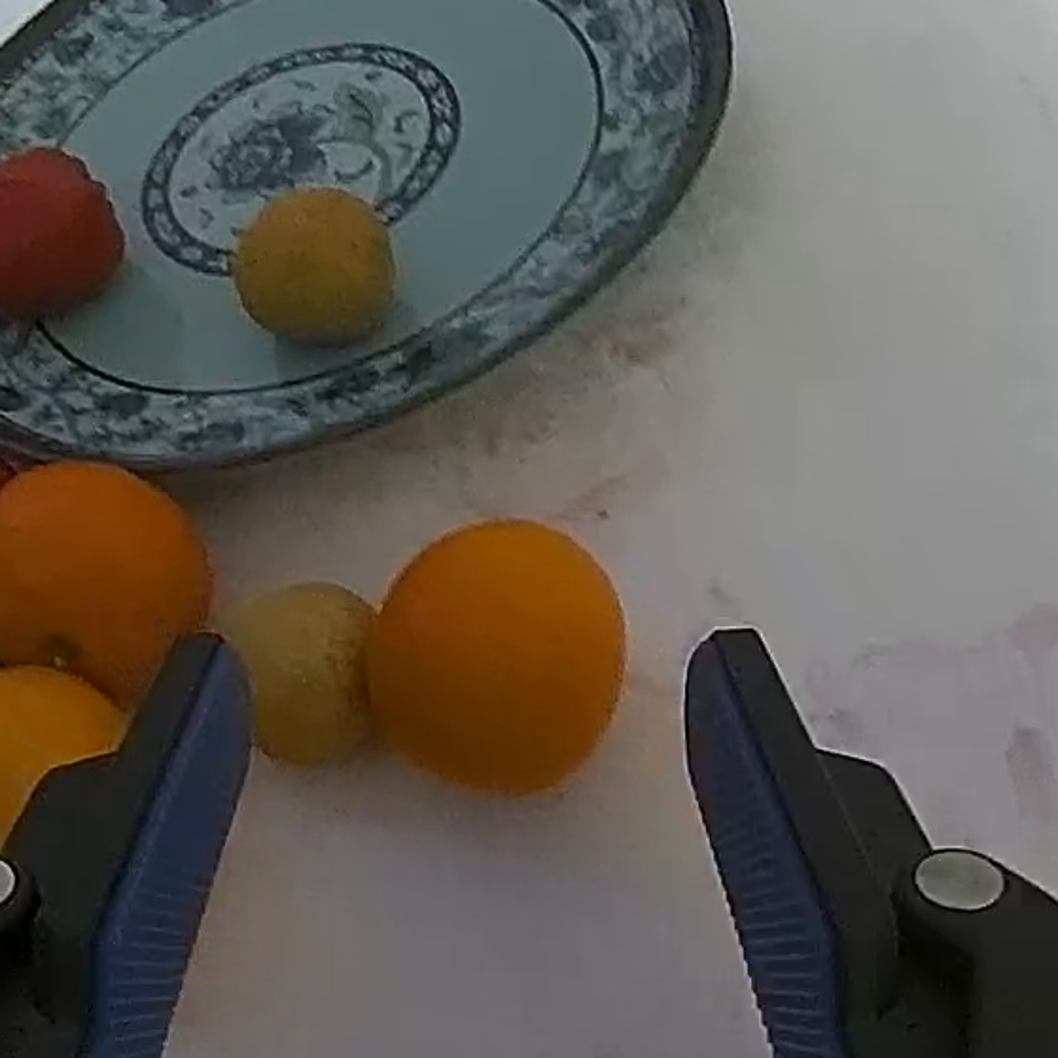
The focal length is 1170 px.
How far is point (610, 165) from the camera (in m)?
0.20
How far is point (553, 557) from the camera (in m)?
0.14
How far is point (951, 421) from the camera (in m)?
0.16
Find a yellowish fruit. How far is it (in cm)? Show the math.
Pixel: (298, 640)
Endpoints: (286, 588), (339, 762)
Span in the image = √((339 - 286)² + (762 - 588)²) = 182 px
Physical span ≈ 2.4 cm
Depth = focal length · physical span / span in the image = 1170 · 2.4 / 182 = 15.4 cm
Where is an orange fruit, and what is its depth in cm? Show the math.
Pixel: (496, 657)
Endpoints: (456, 782), (542, 524)
Span in the image = √((542 - 456)² + (782 - 524)²) = 272 px
Physical span ≈ 3.3 cm
Depth = focal length · physical span / span in the image = 1170 · 3.3 / 272 = 14.2 cm
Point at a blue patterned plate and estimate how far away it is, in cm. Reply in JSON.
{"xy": [496, 50], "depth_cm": 23.4}
